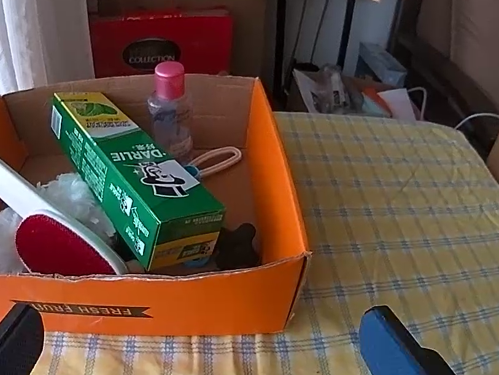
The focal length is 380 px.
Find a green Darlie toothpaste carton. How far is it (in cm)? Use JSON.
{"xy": [136, 180], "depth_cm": 25.9}
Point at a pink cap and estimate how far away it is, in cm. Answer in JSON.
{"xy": [169, 78], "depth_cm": 32.2}
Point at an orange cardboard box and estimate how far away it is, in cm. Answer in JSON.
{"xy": [117, 296], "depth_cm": 21.8}
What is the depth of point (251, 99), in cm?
39.4
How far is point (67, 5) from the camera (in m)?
0.514
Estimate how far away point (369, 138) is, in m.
0.473
